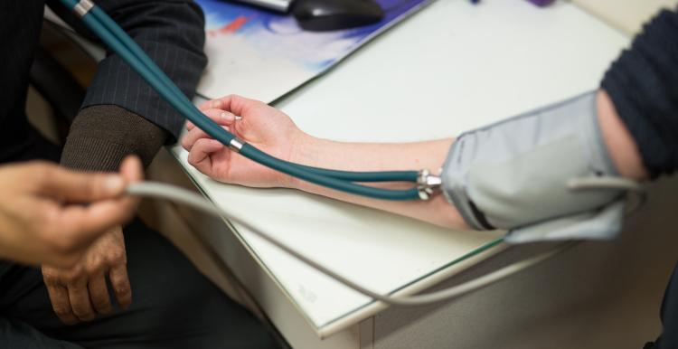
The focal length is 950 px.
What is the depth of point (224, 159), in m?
1.056
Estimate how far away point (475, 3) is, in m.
1.306
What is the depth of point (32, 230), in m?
0.762
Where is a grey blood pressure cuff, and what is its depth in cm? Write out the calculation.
Position in the image: (535, 175)
Opposite edges: (441, 175), (616, 175)
Size in the image = 616 - 441 = 175 px
Actual size ≈ 17.0 cm
Distance from the camera = focal length · actual size / size in the image = 950 · 17.0 / 175 = 92.3 cm
